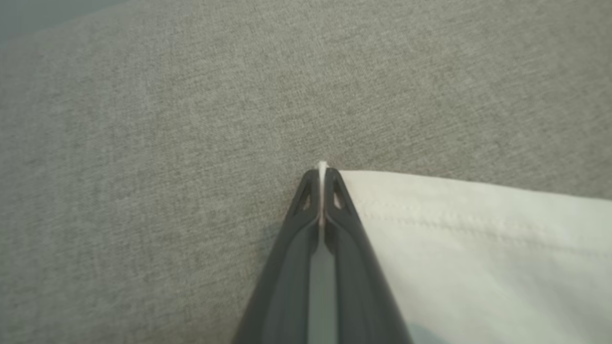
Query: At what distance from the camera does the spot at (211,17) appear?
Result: Close to 12.5 centimeters.
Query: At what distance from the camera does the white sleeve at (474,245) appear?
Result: Close to 8.4 centimeters.
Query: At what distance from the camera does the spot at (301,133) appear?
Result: Close to 9.9 centimeters.
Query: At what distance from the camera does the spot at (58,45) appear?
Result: Close to 12.8 centimeters.
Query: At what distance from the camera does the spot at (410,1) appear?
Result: Close to 11.9 centimeters.
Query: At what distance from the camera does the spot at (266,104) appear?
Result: Close to 10.4 centimeters.
